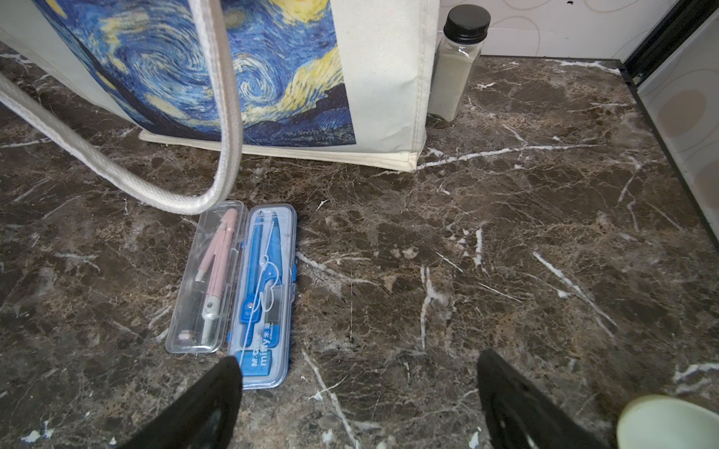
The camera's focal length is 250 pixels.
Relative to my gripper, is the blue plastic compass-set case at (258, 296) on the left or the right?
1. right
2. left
2
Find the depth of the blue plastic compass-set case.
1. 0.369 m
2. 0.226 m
2
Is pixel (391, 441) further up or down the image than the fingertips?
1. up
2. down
2
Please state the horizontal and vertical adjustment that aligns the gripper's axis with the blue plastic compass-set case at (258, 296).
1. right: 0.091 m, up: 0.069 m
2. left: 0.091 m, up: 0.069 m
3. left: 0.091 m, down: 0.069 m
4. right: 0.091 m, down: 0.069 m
3
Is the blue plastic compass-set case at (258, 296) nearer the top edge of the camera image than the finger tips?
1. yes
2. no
1
